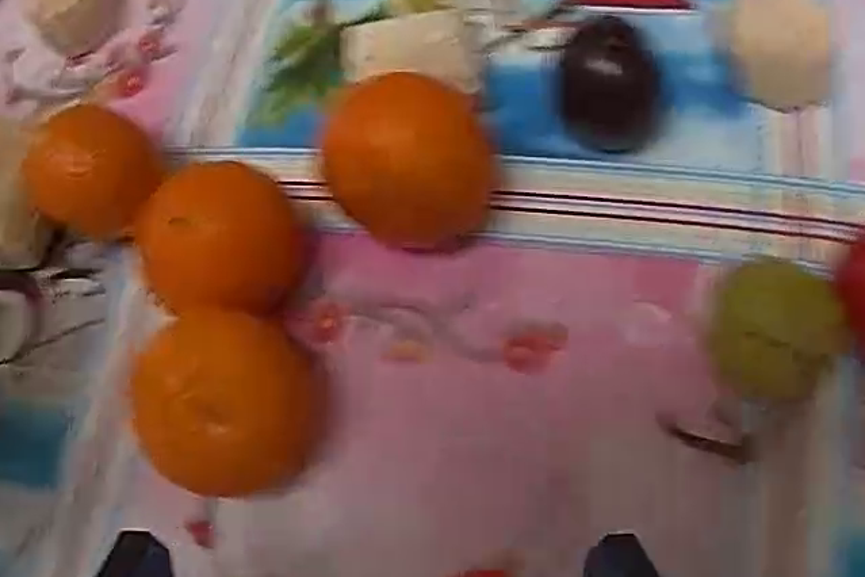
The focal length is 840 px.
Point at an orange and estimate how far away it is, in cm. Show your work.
Pixel: (219, 393)
Edges: (130, 402), (322, 402)
Apparent size = 322 - 130 = 192 px
True size ≈ 3.7 cm
Depth = focal length * true size / apparent size = 840 * 3.7 / 192 = 16.2 cm
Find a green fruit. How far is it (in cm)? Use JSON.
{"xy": [776, 325], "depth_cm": 12.8}
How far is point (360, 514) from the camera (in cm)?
16.1
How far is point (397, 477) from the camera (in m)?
0.162
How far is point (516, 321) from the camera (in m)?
0.167
